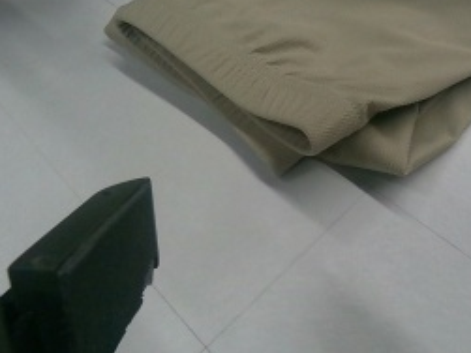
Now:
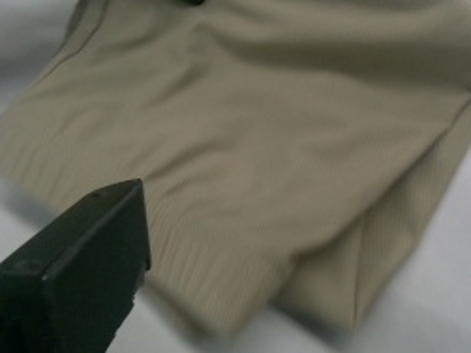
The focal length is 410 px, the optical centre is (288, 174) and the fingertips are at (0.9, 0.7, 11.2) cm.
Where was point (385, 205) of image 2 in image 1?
[432, 109]
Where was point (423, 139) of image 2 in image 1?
out of view
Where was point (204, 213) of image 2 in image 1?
[299, 77]
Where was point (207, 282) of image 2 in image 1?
[302, 110]
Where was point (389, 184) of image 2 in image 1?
[445, 87]
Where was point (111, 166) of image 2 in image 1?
[229, 37]
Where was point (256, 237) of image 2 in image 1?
[340, 93]
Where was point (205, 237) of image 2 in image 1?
[300, 88]
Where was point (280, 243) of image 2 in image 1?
[358, 100]
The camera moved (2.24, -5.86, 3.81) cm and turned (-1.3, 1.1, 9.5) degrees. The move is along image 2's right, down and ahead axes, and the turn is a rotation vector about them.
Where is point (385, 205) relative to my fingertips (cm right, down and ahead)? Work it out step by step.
In image 1: (432, 109)
Lens distortion: small
Corrected for the turn = (432, 109) rotated by (1.3, -1.1, -9.5) degrees = (410, 78)
Shift in y = 78 - 205 = -127 px
Pixels from centre = 78 - 174 = -96 px
Depth = (focal length * move down - pixels from centre * move ahead) / shift = (410 * (-5.86) - (-96) * 3.81) / (-127) = (-2402.6 - (-365.76)) / (-127) = -2036.84 / (-127) = 16.0 cm
Right of the camera = (x - centre x) * depth / focal length = (385 - 288) * 16.0 / 410 = 3.8 cm
Down from the camera = (y - centre y) * depth / focal length = (205 - 174) * 16.0 / 410 = 1.2 cm
Offset = (right, down, depth) - fingertips = (3.8, 1.2, 16.0) - (0.9, 0.7, 11.2) = (2.9, 0.5, 4.8) cm
Is that point where the fingertips would close? no
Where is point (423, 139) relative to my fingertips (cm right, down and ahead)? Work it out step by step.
In image 1: out of view, so can't triangulate
Depth by eye ≈ 16.9 cm
Right of the camera = (x - centre x) * depth / focal length = (423 - 288) * 16.9 / 410 = 5.6 cm
Down from the camera = (y - centre y) * depth / focal length = (139 - 174) * 16.9 / 410 = -1.4 cm
Offset = (right, down, depth) - fingertips = (5.6, -1.4, 16.9) - (0.9, 0.7, 11.2) = (4.7, -2.1, 5.7) cm
Is that point where the fingertips would close? no
